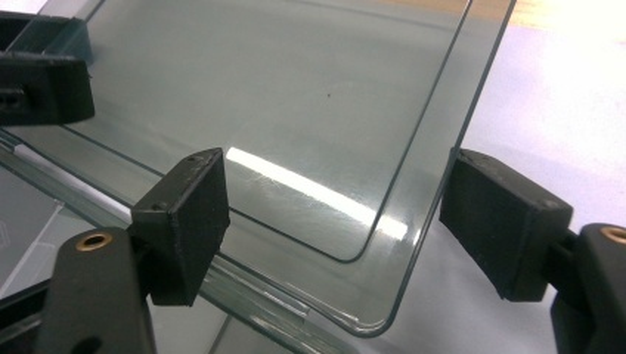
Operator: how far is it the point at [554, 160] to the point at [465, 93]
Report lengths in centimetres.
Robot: 3.8 centimetres
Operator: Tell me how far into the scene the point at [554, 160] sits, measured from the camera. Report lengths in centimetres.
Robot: 10.6 centimetres
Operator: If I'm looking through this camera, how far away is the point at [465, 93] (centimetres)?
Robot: 12.1 centimetres
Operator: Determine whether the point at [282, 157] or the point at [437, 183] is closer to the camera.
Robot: the point at [437, 183]
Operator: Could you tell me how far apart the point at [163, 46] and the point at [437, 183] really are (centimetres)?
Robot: 15.7 centimetres
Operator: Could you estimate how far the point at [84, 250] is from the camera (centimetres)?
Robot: 6.1 centimetres
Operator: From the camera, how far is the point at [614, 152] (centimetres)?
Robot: 10.3 centimetres
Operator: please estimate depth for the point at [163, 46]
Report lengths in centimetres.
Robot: 17.2 centimetres
